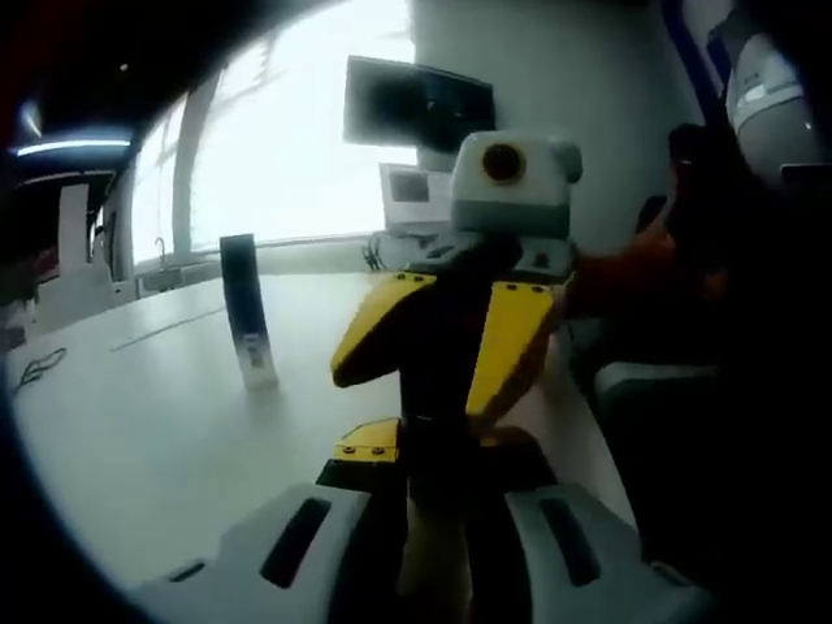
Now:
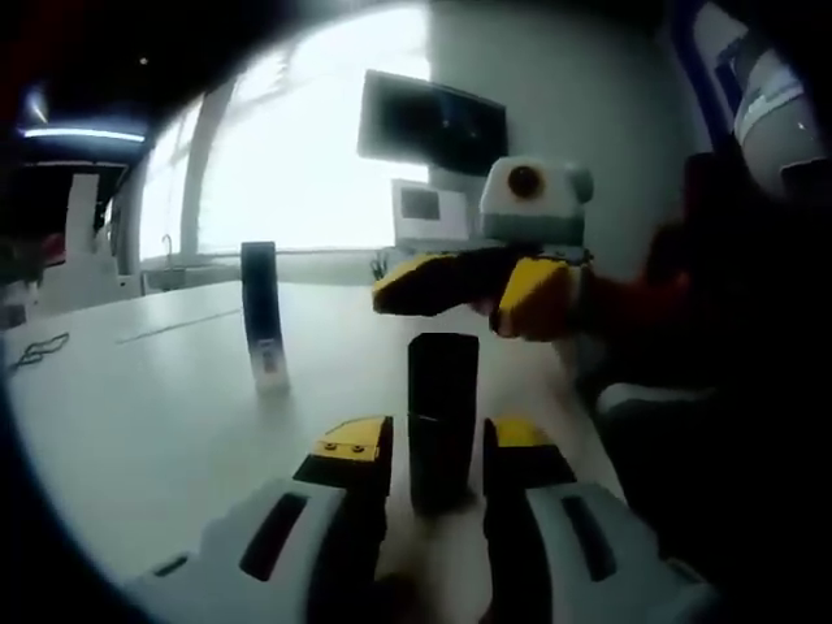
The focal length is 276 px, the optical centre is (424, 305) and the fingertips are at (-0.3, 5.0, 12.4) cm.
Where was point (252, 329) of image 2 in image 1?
[237, 325]
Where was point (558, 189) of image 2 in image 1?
[540, 167]
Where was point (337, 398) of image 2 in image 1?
[327, 389]
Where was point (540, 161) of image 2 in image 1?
[518, 137]
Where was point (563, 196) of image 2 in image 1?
[547, 175]
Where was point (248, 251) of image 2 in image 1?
[227, 246]
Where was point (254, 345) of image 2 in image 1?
[239, 340]
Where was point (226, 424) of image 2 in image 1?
[219, 422]
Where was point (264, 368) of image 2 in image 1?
[251, 363]
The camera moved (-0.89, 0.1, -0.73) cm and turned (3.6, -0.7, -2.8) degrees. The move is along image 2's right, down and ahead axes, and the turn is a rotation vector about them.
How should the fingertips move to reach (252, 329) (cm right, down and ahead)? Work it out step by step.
In image 1: (237, 325)
Lens distortion: too large to triangulate
Estimated depth ≈ 18.9 cm
Right of the camera ≈ -13.8 cm
Down from the camera ≈ 1.9 cm
Offset = (right, down, depth) - fingertips = (-13.8, 1.9, 18.9) - (-0.3, 5.0, 12.4) = (-13.5, -3.1, 6.5) cm
Between the fingers? no
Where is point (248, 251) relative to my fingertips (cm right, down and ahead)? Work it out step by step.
In image 1: (227, 246)
Lens distortion: too large to triangulate
Estimated depth ≈ 18.0 cm
Right of the camera ≈ -13.7 cm
Down from the camera ≈ -4.2 cm
Offset = (right, down, depth) - fingertips = (-13.7, -4.2, 18.0) - (-0.3, 5.0, 12.4) = (-13.4, -9.2, 5.6) cm
Between the fingers? no
